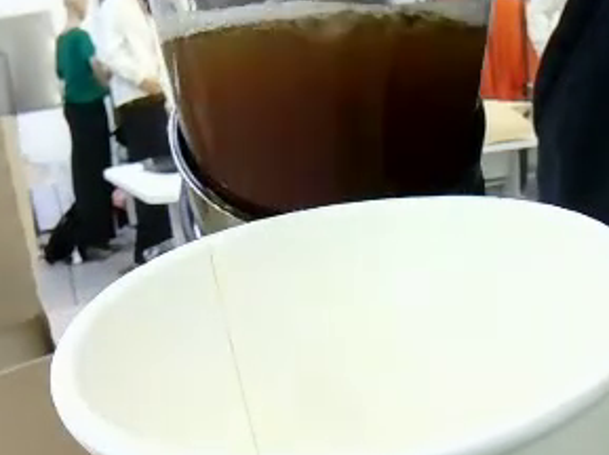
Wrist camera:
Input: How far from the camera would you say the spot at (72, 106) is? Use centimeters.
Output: Approximately 441.8 cm
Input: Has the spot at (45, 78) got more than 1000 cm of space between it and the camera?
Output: No
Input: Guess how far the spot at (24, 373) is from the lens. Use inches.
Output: Approximately 16.0 in
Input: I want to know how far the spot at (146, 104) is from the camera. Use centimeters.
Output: Approximately 416.8 cm
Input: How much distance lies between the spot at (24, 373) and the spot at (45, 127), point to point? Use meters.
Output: Approximately 5.691 m
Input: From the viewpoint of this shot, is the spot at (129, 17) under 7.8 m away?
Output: Yes
